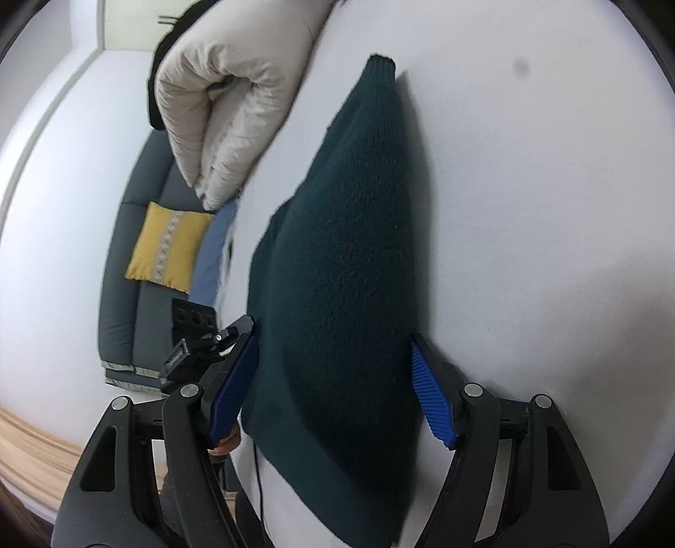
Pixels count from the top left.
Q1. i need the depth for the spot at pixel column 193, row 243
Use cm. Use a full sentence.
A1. The scene depth at the spot at pixel column 193, row 243 is 115cm.

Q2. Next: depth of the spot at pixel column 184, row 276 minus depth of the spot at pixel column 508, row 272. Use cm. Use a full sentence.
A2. The depth of the spot at pixel column 184, row 276 minus the depth of the spot at pixel column 508, row 272 comes out to 105cm.

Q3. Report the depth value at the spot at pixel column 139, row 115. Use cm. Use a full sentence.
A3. The distance from the camera to the spot at pixel column 139, row 115 is 133cm.

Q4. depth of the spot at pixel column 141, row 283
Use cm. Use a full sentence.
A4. The range from the camera to the spot at pixel column 141, row 283 is 118cm.

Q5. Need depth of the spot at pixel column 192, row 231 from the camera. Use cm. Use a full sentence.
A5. From the look of it, the spot at pixel column 192, row 231 is 115cm from the camera.

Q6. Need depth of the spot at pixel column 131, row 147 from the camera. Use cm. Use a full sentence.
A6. The camera sees the spot at pixel column 131, row 147 at a depth of 131cm.

